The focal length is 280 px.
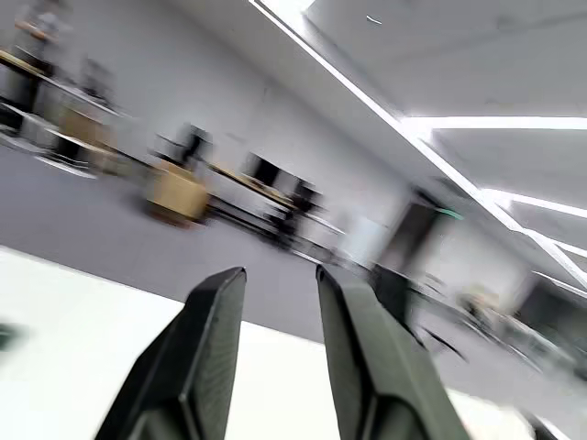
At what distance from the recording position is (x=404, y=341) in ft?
0.208

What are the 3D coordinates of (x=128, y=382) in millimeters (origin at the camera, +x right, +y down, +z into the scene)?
(-33, 29, 56)

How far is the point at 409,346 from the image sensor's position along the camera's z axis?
0.205 feet

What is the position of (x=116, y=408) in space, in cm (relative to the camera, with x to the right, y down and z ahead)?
(-3.2, 3.1, 5.1)

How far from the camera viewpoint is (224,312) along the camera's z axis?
0.243ft

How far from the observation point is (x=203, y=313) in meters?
0.069

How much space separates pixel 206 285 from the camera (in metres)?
0.080

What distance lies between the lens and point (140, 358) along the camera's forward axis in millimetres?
60

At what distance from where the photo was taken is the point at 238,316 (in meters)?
0.088

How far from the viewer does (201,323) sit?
0.066 meters

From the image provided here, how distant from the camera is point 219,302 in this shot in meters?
0.074
